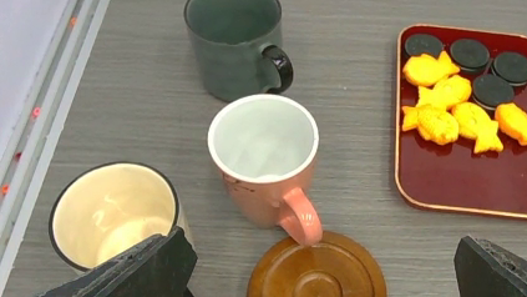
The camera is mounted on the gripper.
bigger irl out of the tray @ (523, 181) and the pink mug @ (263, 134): the tray
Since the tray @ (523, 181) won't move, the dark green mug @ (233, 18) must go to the right in the image to meet it.
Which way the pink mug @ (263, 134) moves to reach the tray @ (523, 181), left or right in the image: right.
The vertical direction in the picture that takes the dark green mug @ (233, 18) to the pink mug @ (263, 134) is down.
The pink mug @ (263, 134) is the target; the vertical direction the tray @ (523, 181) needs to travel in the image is up.
